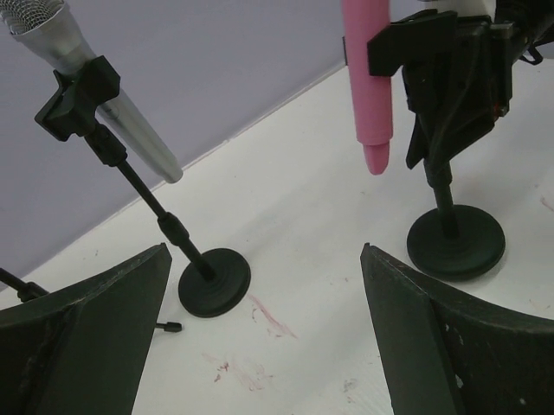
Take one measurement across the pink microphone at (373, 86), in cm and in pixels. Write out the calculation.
True size ~ 3.3 cm
Edge pixels: (352, 87), (390, 86)
Size in the image = sqrt((390 - 352)**2 + (87 - 86)**2) = 38 px
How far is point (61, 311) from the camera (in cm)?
7.8
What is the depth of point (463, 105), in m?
0.304
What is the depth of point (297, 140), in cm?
68.5
